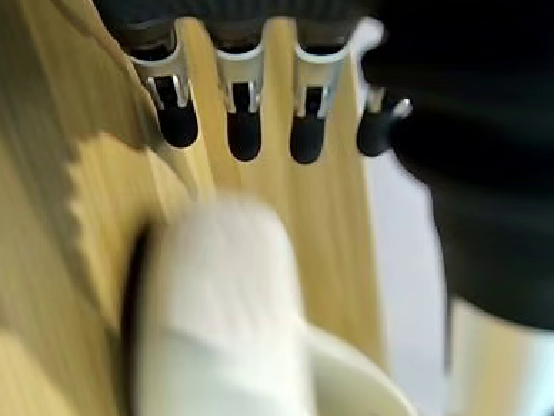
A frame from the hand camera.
Is the spot at pixel (476, 278) in front of the spot at pixel (42, 379), as seen from the camera?
Answer:
yes
What's the camera depth reading for the spot at pixel (189, 373)? I need it in metres.
Answer:
~0.071 m
Tell me if the spot at pixel (19, 256) is farther away than the spot at pixel (401, 399).
Answer:
no
What depth would a depth sensor at the camera report for the spot at pixel (44, 205)? I need it in metres.
Answer:
~0.088 m
